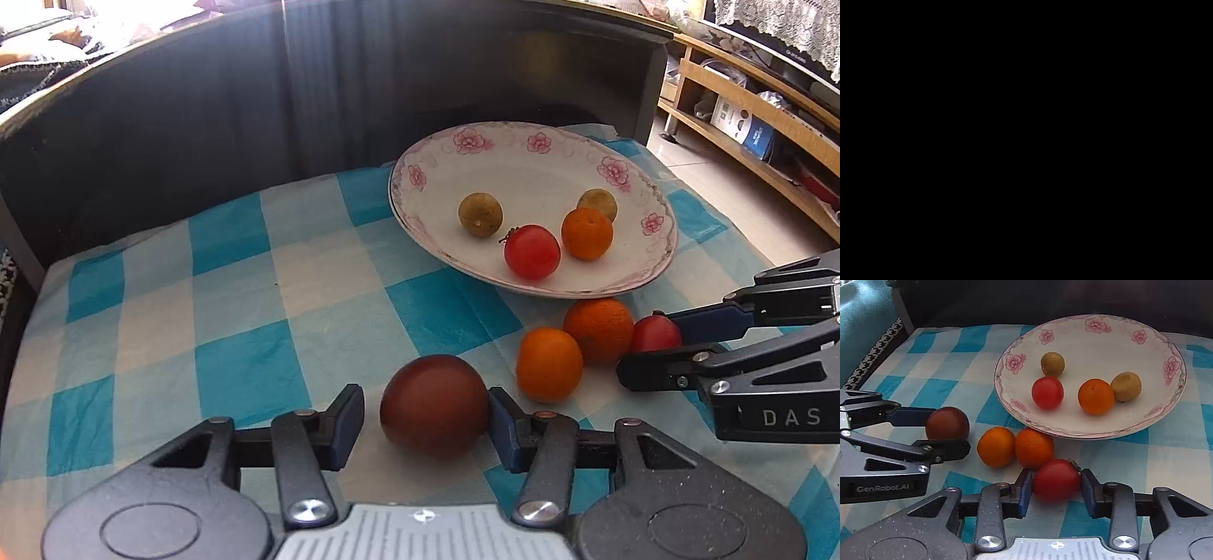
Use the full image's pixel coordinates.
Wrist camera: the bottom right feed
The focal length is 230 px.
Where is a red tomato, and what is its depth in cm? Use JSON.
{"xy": [1056, 481], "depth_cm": 14.2}
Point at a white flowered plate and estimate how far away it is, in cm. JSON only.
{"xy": [1175, 392], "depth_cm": 16.3}
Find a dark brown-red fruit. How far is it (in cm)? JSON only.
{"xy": [947, 422], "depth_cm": 17.6}
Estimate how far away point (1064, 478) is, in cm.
14.2
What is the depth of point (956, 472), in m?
0.181
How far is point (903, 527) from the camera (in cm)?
5.4
